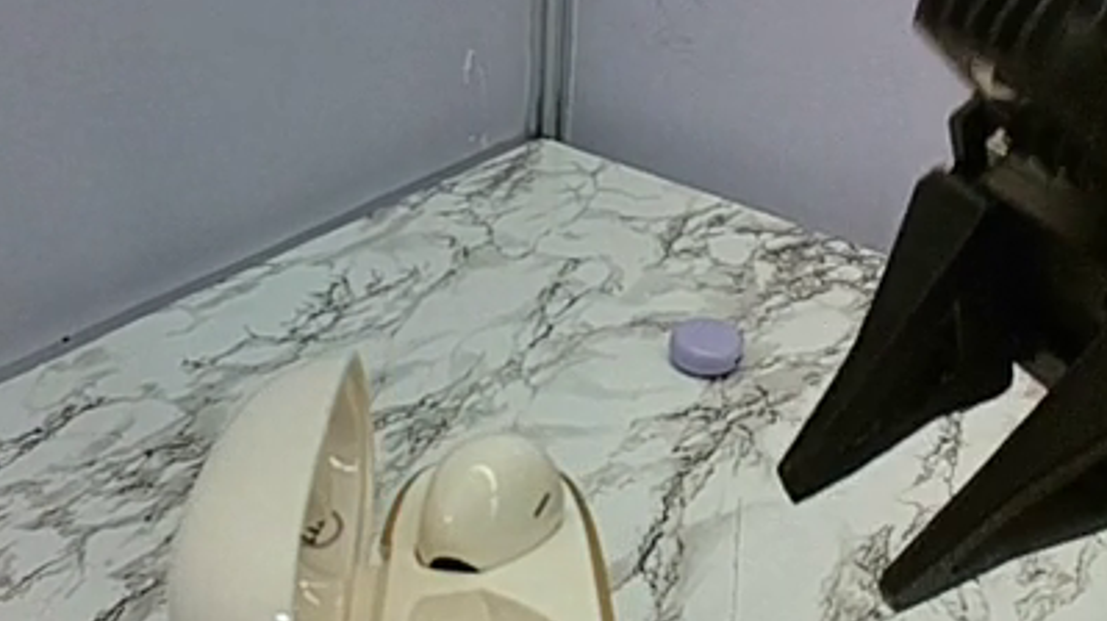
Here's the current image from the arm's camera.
the earbud how wide
Answer:
Approximately 0.6 inches.
